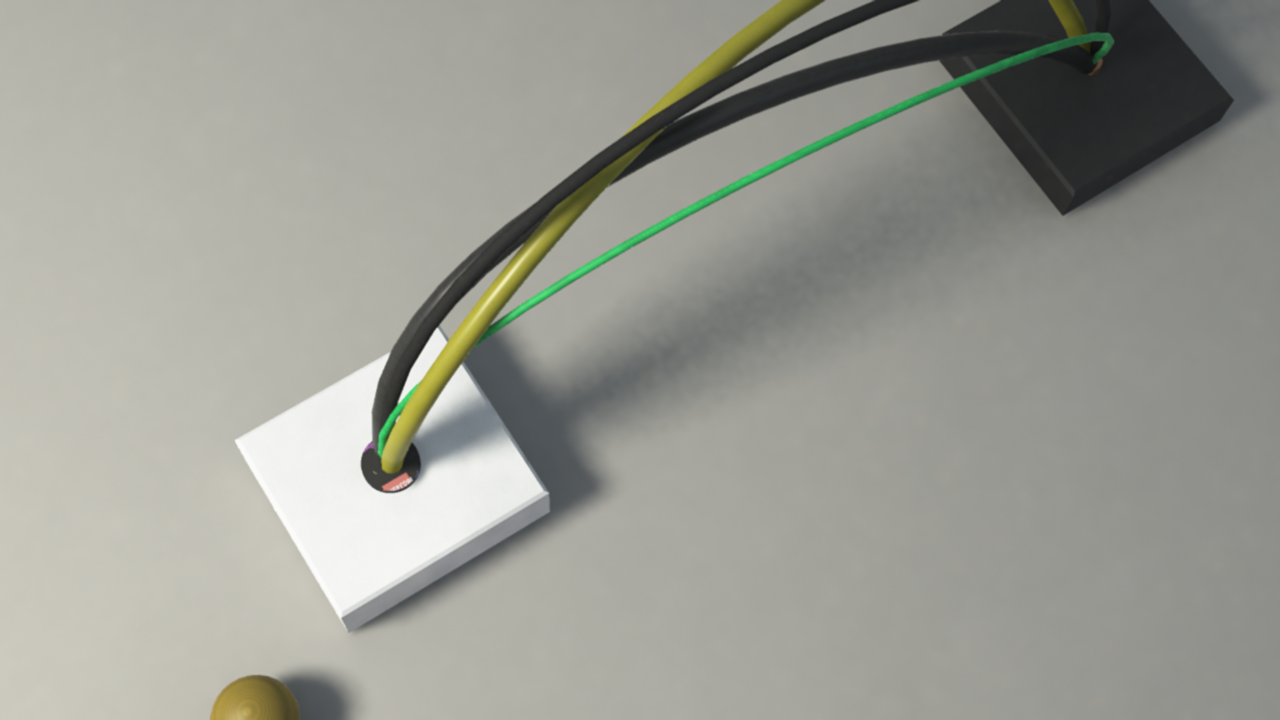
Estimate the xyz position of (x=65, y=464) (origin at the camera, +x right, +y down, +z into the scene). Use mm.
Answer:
(-300, 55, 946)

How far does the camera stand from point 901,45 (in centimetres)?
86.2

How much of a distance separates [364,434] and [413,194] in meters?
0.159

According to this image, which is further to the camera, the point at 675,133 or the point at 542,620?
the point at 542,620

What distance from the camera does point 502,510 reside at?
907 millimetres

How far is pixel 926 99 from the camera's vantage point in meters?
0.824

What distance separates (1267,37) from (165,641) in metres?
0.710

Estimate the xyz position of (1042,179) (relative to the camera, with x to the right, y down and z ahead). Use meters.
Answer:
(0.225, -0.101, 1.015)

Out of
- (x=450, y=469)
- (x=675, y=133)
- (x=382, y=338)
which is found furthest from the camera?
(x=382, y=338)

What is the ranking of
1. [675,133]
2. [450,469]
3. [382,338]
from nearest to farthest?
[675,133]
[450,469]
[382,338]

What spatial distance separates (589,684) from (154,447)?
26.0 centimetres

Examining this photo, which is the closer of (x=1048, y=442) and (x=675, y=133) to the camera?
(x=675, y=133)

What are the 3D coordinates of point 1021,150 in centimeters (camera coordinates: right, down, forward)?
(21.5, -11.8, 101.9)

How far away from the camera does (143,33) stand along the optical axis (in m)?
1.041

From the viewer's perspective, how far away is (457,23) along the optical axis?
1.051 meters

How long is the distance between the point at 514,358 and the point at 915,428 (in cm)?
21.8

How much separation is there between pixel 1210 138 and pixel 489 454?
457 mm

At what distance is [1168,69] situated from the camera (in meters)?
1.024

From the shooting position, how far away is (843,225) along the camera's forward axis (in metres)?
1.012

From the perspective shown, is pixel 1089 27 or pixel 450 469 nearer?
pixel 450 469

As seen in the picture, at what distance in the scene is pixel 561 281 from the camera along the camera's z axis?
2.650ft

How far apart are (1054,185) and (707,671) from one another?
1.094 ft

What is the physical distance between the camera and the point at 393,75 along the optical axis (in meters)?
1.037
